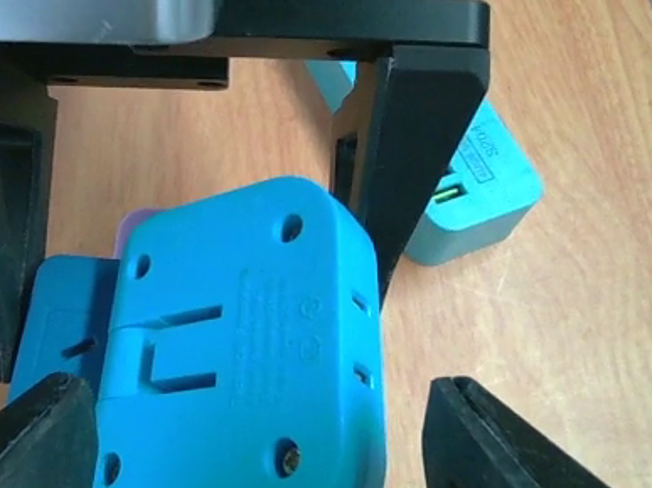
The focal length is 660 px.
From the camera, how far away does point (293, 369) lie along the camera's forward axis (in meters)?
0.108

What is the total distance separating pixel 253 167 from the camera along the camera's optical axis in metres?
0.273

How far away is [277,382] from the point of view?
109 millimetres

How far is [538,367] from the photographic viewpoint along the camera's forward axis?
25.6 centimetres

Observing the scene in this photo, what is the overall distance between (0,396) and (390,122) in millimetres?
174

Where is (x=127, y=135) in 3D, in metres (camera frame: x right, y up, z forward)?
(-0.085, 0.046, 0.271)

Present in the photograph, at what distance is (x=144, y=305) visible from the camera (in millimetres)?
130

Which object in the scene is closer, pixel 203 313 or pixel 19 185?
pixel 203 313

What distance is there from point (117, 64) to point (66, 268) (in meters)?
0.052

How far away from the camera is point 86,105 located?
27.4 cm

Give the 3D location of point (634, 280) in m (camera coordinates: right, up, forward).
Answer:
(0.122, -0.014, 0.277)

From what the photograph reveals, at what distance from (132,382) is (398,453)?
0.134 m

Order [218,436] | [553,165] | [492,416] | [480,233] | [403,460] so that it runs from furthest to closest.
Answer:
1. [553,165]
2. [480,233]
3. [403,460]
4. [218,436]
5. [492,416]

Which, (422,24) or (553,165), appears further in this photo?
(553,165)

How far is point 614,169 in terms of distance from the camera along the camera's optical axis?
29.9 centimetres

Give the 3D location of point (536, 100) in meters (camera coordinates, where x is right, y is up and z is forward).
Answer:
(0.096, 0.067, 0.310)

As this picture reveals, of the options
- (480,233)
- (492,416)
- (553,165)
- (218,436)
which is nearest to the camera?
(492,416)

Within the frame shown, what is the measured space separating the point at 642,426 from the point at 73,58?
22.8 cm

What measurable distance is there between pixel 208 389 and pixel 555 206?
0.211m

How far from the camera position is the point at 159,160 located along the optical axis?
26.8cm

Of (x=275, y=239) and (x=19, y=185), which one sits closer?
(x=275, y=239)

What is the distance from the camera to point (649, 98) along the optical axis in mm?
320

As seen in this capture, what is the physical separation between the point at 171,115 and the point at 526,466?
237 millimetres
